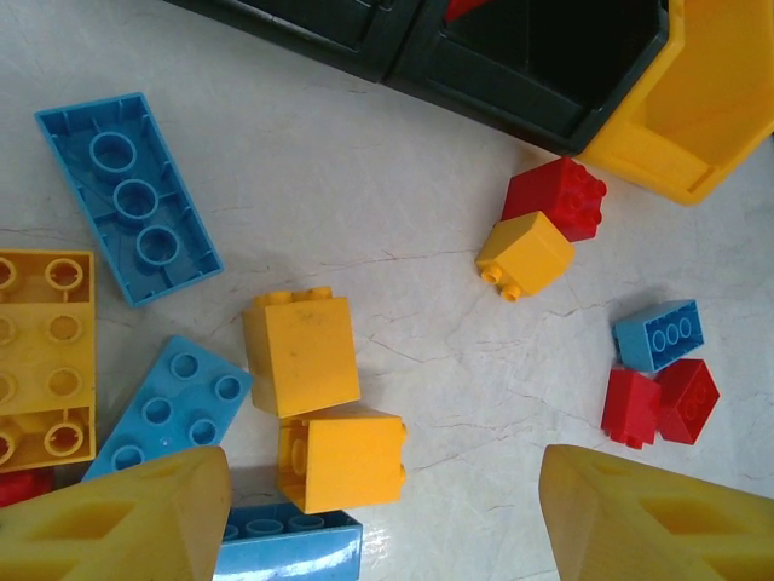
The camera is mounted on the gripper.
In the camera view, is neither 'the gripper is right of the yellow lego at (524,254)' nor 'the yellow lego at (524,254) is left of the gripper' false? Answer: no
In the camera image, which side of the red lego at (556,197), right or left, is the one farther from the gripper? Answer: right
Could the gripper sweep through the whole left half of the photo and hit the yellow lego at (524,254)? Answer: no
